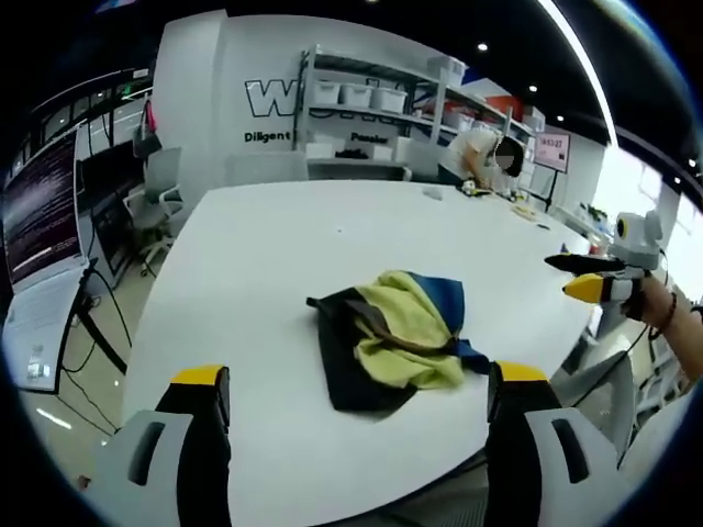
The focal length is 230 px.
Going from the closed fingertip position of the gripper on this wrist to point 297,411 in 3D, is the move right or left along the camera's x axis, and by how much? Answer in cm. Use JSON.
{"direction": "left", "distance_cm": 6.9}

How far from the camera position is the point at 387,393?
0.251m

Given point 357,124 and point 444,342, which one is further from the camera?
point 357,124

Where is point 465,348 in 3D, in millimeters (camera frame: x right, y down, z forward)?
(162, 127, 304)

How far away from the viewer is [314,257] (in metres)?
0.522

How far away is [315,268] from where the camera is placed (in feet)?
1.587

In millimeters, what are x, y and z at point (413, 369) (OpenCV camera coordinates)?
(73, 136, 271)

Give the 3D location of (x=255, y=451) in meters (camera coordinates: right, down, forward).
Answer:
(-0.113, 0.210, 0.177)

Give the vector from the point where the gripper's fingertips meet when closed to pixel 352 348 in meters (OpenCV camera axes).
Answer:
(-0.004, 0.062, 0.169)

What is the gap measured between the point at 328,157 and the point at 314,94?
65.6 cm

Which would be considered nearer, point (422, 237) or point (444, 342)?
point (444, 342)

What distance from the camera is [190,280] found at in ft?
1.300

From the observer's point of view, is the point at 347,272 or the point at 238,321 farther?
the point at 347,272

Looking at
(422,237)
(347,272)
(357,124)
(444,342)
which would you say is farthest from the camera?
(357,124)

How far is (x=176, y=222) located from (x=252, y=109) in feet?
4.748

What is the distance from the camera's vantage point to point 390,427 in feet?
0.743

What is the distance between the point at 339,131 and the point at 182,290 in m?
2.719

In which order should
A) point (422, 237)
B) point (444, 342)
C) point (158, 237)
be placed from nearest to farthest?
point (444, 342) < point (422, 237) < point (158, 237)

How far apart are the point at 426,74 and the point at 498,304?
3041 millimetres

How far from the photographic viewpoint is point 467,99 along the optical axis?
2257mm

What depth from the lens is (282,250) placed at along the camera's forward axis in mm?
531

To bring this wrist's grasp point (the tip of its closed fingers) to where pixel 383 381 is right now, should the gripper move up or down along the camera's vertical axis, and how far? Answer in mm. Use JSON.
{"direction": "down", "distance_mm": 93}

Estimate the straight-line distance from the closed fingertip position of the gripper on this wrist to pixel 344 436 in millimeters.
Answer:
173

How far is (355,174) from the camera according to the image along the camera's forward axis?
2.662 m

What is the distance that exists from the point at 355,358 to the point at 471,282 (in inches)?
14.04

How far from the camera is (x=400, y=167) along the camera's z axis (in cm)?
242.4

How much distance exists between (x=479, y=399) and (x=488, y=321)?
0.587ft
